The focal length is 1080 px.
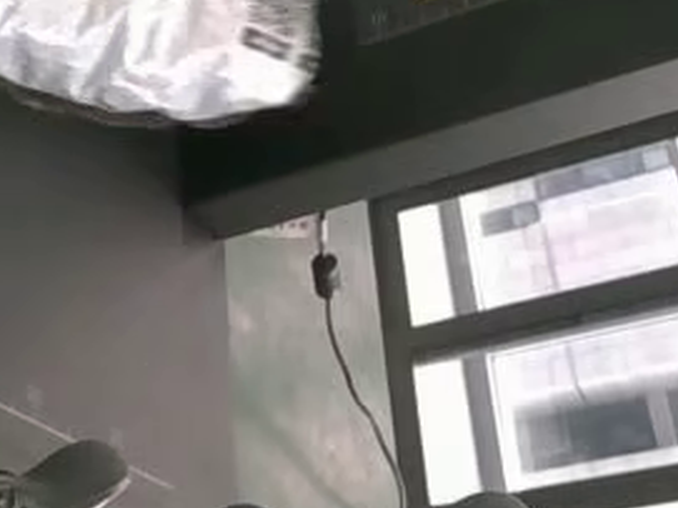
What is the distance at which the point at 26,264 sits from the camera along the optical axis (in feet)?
1.128

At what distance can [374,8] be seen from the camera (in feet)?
1.550

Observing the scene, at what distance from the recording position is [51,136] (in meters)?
0.379

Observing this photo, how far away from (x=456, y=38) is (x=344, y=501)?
319 millimetres

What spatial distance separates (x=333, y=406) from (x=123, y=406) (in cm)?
29.7

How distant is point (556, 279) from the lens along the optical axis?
3.318 metres

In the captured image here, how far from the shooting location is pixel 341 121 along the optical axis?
45.6 cm

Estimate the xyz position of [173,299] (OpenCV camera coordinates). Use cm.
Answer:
(-6.9, 1.9, 44.0)

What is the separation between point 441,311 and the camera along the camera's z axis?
11.200 feet

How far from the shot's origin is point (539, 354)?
128.19 inches

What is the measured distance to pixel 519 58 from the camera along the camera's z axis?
0.438 metres

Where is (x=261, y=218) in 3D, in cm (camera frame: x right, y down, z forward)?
(-3.6, -1.6, 48.2)

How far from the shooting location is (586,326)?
322.0 centimetres

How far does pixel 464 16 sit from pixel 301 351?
23.6cm

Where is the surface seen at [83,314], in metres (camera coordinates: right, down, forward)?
(-0.090, 0.021, 0.370)
